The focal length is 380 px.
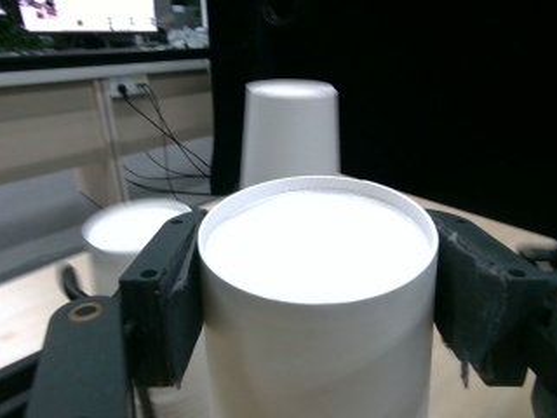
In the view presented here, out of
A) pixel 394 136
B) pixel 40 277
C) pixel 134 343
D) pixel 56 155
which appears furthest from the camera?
pixel 56 155

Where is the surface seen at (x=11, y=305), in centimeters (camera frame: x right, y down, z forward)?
(-24.5, 8.9, 34.8)

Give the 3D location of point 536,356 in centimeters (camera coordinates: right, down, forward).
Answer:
(4.6, 2.6, 6.6)

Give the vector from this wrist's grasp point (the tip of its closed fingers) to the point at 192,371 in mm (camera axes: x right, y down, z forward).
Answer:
(-58, 80, 91)

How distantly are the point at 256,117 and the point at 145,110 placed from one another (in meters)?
1.608

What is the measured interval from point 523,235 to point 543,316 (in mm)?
466

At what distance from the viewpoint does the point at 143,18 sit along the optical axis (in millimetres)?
1829

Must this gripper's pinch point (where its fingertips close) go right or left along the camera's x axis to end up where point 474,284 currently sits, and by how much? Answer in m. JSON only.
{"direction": "right", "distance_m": 0.028}

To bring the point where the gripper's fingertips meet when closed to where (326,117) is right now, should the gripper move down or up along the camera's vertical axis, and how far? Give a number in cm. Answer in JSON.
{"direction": "up", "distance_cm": 6.1}

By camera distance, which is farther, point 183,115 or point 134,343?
point 183,115

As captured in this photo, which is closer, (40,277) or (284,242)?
(284,242)

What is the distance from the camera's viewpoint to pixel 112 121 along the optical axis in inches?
62.58

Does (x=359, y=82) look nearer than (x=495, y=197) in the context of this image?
No

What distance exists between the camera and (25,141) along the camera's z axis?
1406mm

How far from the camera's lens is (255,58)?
1416mm

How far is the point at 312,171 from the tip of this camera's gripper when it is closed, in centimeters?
11.9

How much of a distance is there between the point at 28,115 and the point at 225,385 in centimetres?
162.0

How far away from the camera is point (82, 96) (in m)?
1.486

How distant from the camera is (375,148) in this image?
1.236 meters

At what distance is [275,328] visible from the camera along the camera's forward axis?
0.235 ft

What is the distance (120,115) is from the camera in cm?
161.6

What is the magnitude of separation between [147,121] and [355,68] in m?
0.978

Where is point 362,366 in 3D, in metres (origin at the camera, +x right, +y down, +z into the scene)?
(0.016, 0.031, 0.073)

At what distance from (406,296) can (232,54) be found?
1474 millimetres

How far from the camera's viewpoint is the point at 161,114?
5.672 feet

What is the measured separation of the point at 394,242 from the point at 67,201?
7.098ft

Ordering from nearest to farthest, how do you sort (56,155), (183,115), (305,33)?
(305,33)
(56,155)
(183,115)
